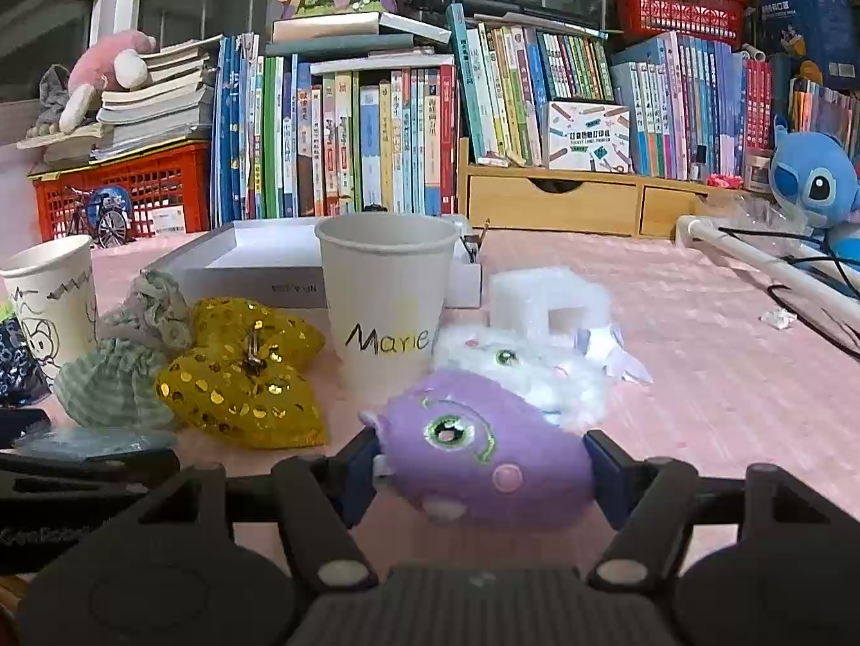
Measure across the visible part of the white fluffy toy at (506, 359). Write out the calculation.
Physical size ≈ 9.0 cm
Opposite edges: (442, 330), (605, 405)
Apparent size = sqrt((605 - 442)^2 + (405 - 330)^2) = 179 px
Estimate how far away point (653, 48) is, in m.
0.595
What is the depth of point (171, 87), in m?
0.506
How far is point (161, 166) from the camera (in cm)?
54.9
